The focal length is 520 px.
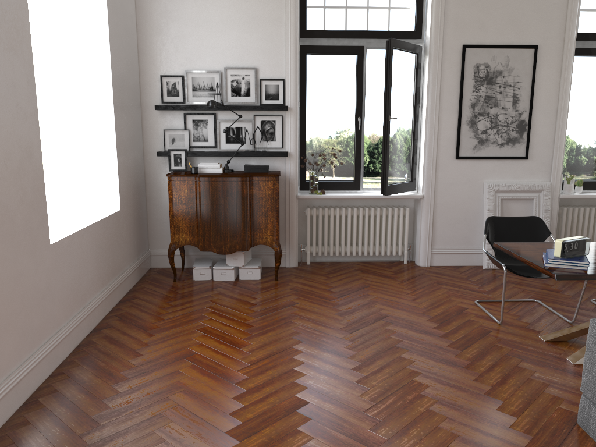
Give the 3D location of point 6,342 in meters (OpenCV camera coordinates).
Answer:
(-1.72, 0.64, 3.04)

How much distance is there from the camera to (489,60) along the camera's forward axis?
6046 millimetres

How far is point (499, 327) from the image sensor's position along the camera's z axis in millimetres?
4472

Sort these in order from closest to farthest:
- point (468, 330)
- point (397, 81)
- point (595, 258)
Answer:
1. point (595, 258)
2. point (468, 330)
3. point (397, 81)

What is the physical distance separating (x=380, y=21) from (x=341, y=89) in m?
0.91

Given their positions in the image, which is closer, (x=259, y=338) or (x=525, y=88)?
(x=259, y=338)

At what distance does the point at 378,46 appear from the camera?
625 cm

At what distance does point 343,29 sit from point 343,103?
86 centimetres

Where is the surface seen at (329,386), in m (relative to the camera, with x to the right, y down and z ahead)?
(0.21, 1.01, 3.43)

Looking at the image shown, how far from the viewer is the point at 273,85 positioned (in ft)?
19.7

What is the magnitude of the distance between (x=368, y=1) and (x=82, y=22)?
10.7 feet

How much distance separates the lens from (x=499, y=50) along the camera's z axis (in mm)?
6029

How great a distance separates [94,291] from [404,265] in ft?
12.2

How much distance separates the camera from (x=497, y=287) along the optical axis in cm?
564

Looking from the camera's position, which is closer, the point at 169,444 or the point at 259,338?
the point at 169,444

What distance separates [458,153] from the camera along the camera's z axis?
245 inches

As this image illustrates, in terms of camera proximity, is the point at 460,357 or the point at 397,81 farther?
the point at 397,81

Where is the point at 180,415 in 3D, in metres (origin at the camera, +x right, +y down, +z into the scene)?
(-0.70, 1.08, 3.08)

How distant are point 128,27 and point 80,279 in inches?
115

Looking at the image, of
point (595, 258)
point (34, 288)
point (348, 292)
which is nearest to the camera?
point (34, 288)

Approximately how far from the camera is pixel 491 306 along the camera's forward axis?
198 inches

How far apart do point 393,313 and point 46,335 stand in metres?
2.92

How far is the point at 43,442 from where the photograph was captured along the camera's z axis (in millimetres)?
2815
